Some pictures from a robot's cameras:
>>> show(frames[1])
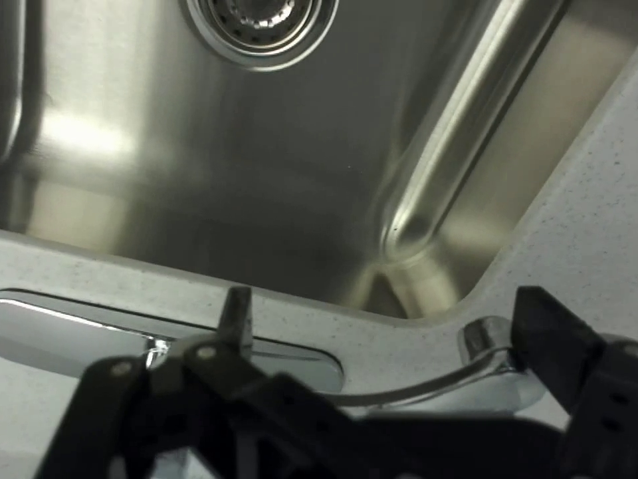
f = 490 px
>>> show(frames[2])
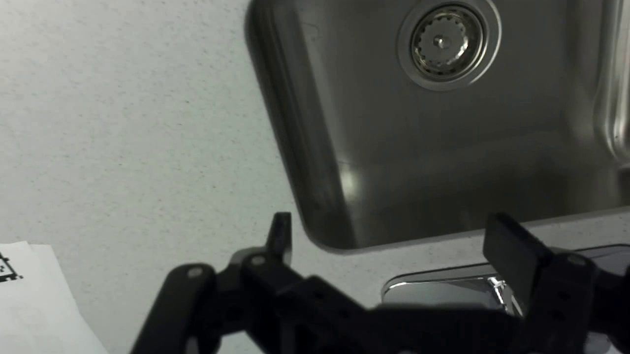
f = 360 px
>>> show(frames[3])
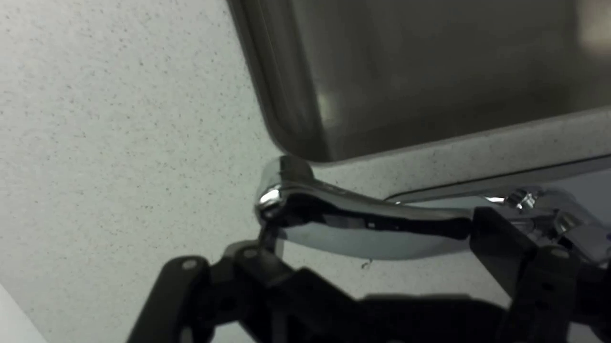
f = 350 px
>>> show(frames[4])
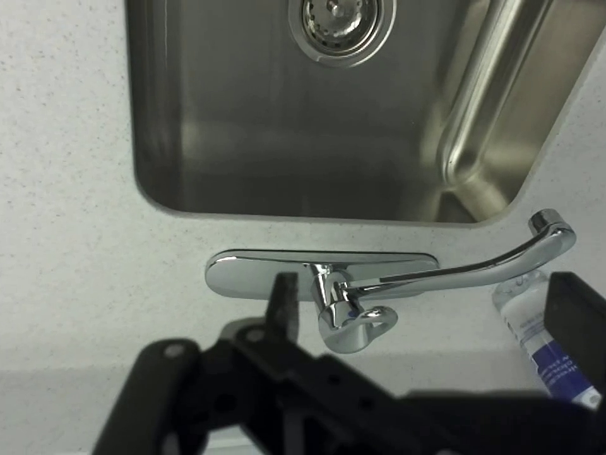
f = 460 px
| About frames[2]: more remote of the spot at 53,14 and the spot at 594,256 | The spot at 594,256 |
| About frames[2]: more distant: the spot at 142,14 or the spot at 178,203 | The spot at 178,203 |
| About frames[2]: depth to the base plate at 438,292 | 381 mm |
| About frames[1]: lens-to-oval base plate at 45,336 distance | 311 mm |
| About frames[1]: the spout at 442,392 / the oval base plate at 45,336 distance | 267 mm |
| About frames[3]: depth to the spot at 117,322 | 361 mm |
